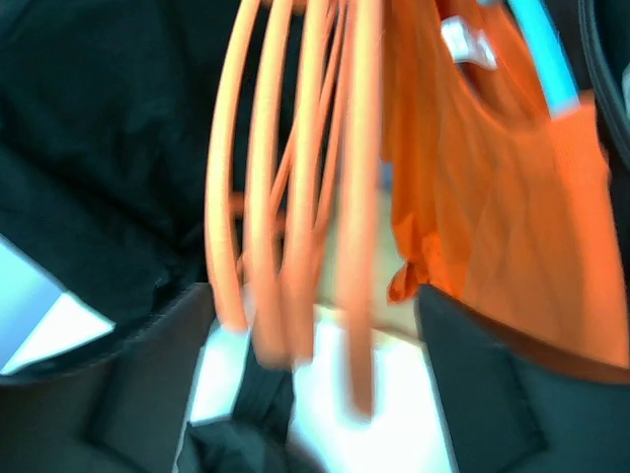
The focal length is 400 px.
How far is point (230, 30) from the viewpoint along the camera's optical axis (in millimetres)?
372

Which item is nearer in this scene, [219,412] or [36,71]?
[36,71]

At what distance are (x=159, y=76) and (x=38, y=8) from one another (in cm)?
9.5

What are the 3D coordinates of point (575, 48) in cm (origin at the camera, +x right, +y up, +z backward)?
(15.0, 10.8, -22.4)

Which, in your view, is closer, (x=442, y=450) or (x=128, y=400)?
(x=128, y=400)

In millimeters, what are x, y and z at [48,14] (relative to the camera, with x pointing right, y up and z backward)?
(-199, 165, -295)

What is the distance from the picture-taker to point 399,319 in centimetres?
58.9

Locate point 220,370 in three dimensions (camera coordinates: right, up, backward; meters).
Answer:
(-0.151, -0.213, -0.629)

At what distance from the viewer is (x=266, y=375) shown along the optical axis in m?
0.57

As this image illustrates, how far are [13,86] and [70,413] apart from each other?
334 millimetres

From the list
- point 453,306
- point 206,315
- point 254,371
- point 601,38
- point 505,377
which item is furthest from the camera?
point 254,371

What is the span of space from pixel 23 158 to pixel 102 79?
9.2cm

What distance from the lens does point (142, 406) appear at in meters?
0.09

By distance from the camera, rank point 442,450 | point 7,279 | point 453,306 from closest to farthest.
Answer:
1. point 453,306
2. point 442,450
3. point 7,279

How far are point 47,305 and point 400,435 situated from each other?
740 millimetres

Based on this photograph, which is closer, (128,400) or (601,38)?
(128,400)

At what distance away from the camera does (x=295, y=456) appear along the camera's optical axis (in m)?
0.53

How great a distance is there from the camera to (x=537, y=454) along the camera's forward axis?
71 millimetres

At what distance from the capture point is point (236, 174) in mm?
476

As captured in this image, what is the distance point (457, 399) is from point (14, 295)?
2.946 ft

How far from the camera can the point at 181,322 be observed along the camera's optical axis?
0.12 m

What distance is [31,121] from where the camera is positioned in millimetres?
319

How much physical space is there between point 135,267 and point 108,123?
0.16 meters
